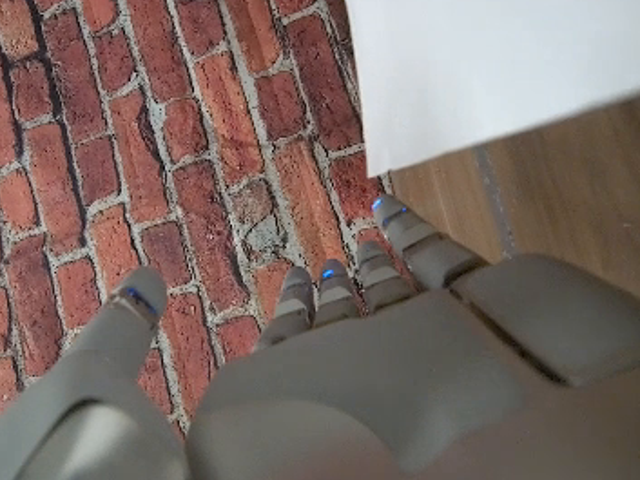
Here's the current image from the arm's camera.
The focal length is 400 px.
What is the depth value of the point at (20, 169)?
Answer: 555 mm
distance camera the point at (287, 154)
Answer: 544 mm
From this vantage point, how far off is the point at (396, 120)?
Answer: 99 mm
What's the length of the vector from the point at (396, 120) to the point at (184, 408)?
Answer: 534 mm
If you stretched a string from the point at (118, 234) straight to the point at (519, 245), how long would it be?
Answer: 496 mm
